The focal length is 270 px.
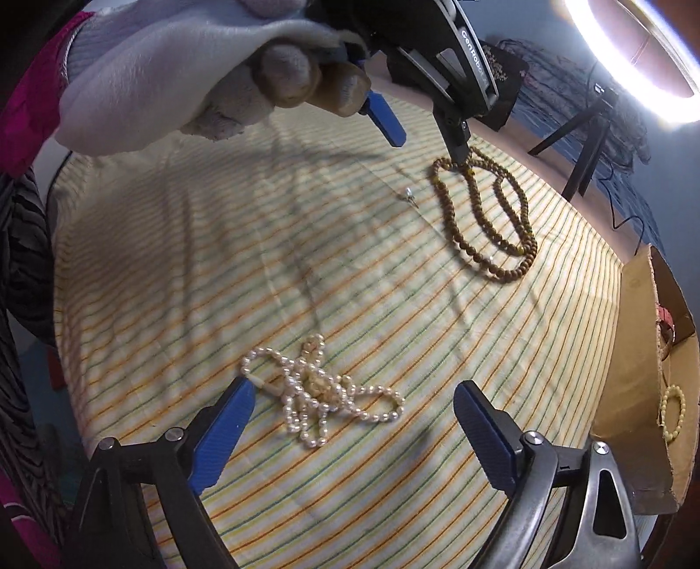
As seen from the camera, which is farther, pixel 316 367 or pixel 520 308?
pixel 520 308

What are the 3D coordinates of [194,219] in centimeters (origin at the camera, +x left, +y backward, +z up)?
(11.0, -15.9, 5.9)

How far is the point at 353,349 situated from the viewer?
132 mm

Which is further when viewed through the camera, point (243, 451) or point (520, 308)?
point (520, 308)

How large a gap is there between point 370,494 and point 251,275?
0.130 m

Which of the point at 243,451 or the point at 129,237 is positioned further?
the point at 129,237

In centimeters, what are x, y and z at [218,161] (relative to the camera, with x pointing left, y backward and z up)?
(11.8, -19.2, 12.6)

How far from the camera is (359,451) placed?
0.359 feet

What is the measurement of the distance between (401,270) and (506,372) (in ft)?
0.288

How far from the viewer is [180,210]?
0.162 meters

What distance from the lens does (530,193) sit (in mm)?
234

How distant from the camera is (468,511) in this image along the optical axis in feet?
0.319

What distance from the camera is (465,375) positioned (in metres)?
0.132

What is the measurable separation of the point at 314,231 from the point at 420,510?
0.549 ft

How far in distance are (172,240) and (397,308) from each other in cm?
15.3

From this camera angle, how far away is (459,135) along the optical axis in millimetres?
142

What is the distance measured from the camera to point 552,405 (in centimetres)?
12.7

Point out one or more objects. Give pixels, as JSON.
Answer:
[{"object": "ring light", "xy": [634, 65]}, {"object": "tangled pearl necklace", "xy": [315, 389]}, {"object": "cream bead bracelet", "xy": [674, 412]}, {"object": "brown necklace", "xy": [502, 275]}]
